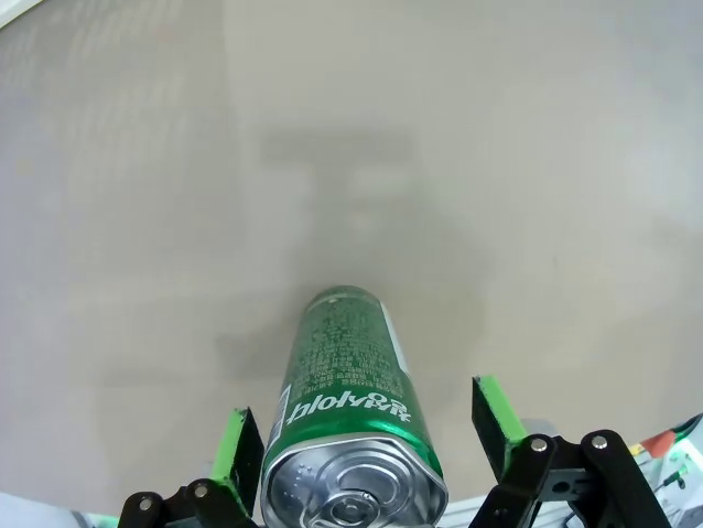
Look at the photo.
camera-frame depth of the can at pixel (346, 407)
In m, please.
0.100 meters.
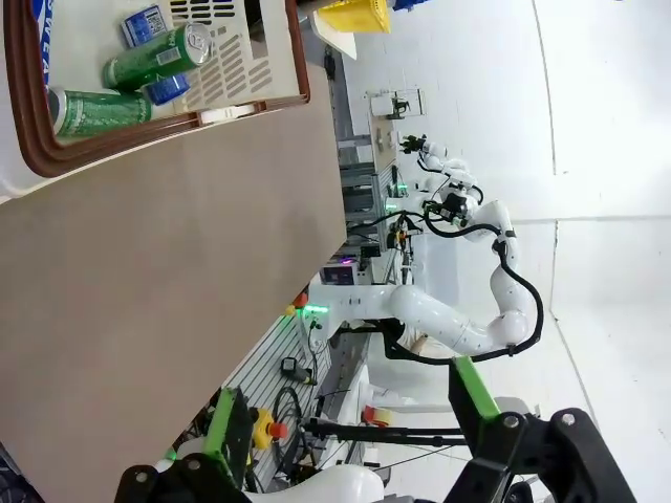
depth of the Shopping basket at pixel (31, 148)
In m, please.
0.125 meters.
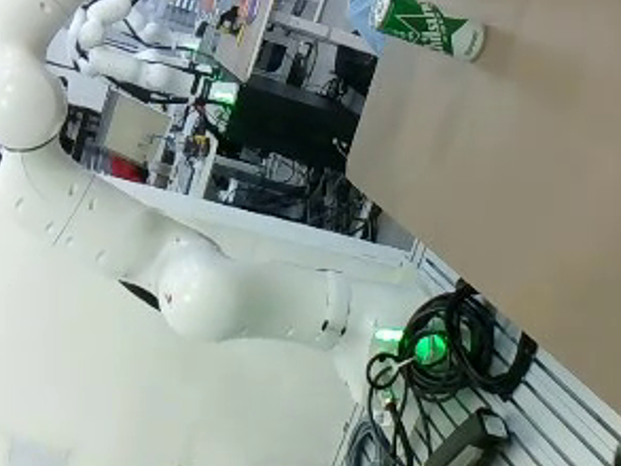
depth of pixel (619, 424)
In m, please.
0.688 meters.
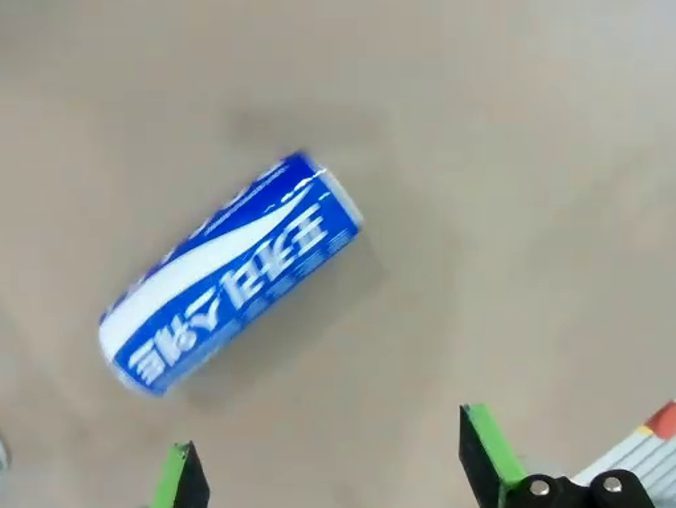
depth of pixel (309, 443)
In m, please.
0.279 meters.
